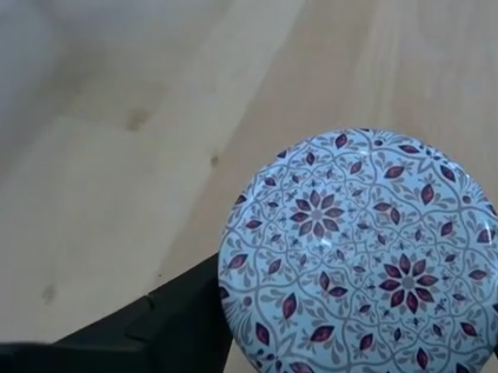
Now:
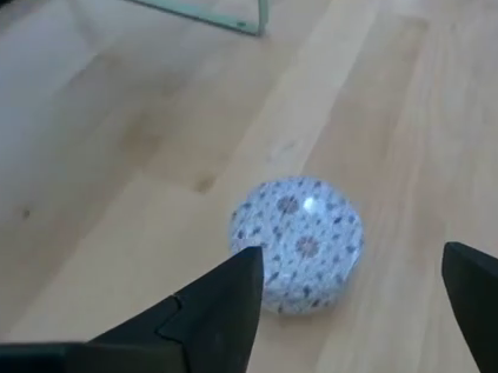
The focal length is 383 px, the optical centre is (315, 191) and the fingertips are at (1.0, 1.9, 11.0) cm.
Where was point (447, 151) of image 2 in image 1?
[426, 57]
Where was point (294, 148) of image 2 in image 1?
[243, 77]
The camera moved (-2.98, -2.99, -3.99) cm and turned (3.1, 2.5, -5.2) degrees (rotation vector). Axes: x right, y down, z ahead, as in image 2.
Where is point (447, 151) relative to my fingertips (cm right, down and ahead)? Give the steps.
Same point in image 1: (426, 57)
Lens distortion: small
Corrected for the turn = (426, 57) rotated by (-3.1, -2.5, 5.2) degrees = (417, 91)
Disparity in y = 91 - 151 = -60 px
Pixels from centre = 91 - 191 = -100 px
Depth = (focal length * move down - pixels from centre * move ahead) / disparity = (383 * (-2.99) - (-100) * (-3.99)) / (-60) = (-1145.17 - 399) / (-60) = -1544.17 / (-60) = 25.7 cm
Right of the camera = (x - centre x) * depth / focal length = (447 - 315) * 25.7 / 383 = 8.9 cm
Down from the camera = (y - centre y) * depth / focal length = (151 - 191) * 25.7 / 383 = -2.7 cm
From the fingertips = (right, down, depth) - fingertips = (8.9, -2.7, 25.7) - (1.0, 1.9, 11.0) = (7.9, -4.6, 14.7) cm
Would the fingertips close on that exact spot? no
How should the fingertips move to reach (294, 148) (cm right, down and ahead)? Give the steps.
Same point in image 1: (243, 77)
Lens distortion: small
Corrected for the turn = (243, 77) rotated by (-3.1, -2.5, 5.2) degrees = (236, 92)
Disparity in x = 236 - 294 = -58 px
Pixels from centre = 236 - 315 = -79 px
Depth = (focal length * move right - pixels from centre * move ahead) / disparity = (383 * (-2.98) - (-79) * (-3.99)) / (-58) = (-1141.34 - 315.21) / (-58) = -1456.55 / (-58) = 25.1 cm
Right of the camera = (x - centre x) * depth / focal length = (294 - 315) * 25.1 / 383 = -1.4 cm
Down from the camera = (y - centre y) * depth / focal length = (148 - 191) * 25.1 / 383 = -2.8 cm
From the fingertips = (right, down, depth) - fingertips = (-1.4, -2.8, 25.1) - (1.0, 1.9, 11.0) = (-2.4, -4.7, 14.1) cm
Would the fingertips close on that exact spot? no
